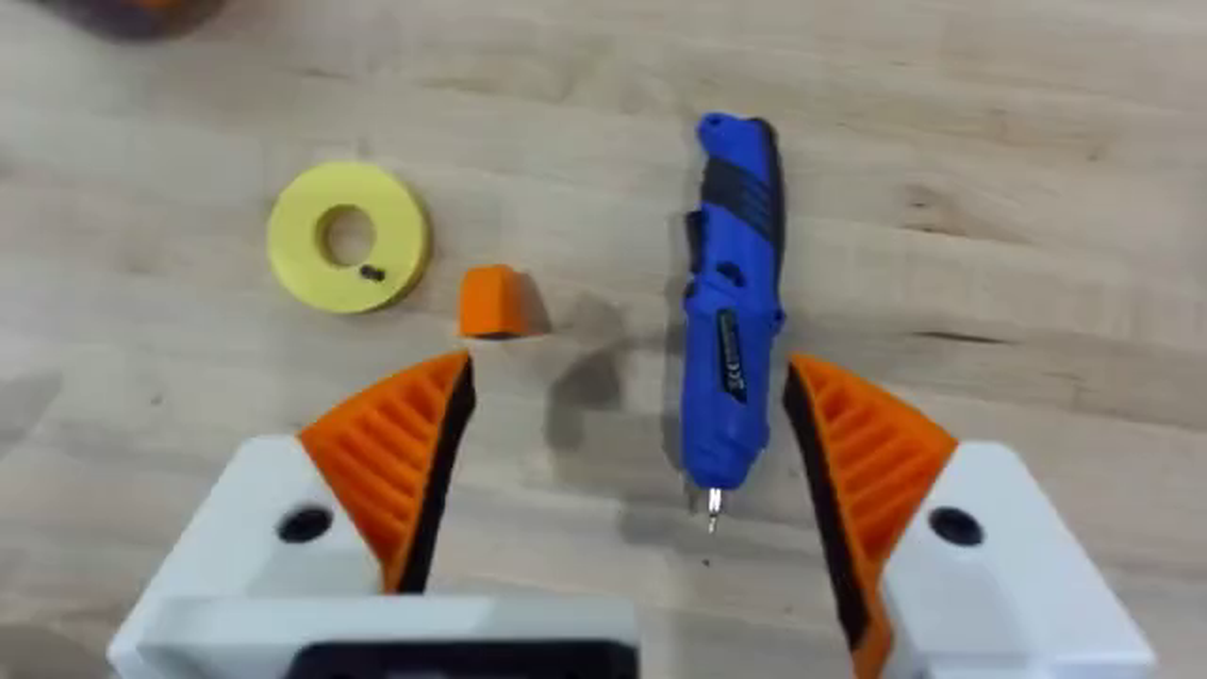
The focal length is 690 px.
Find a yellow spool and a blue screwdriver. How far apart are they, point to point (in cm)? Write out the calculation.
Yellow spool: pixel (342, 289), depth: about 39.4 cm
Blue screwdriver: pixel (736, 225), depth: about 37.0 cm
Gap across the image: about 22.3 cm
Depth gap = 39.4 - 37.0 = 2.4 cm
Distance = sqrt(gap across the image^2 + depth gap^2) = sqrt(22.3^2 + 2.4^2) = 22.4 cm
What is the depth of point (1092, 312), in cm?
40.4
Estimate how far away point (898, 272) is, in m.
0.41
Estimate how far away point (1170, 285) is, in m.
0.40
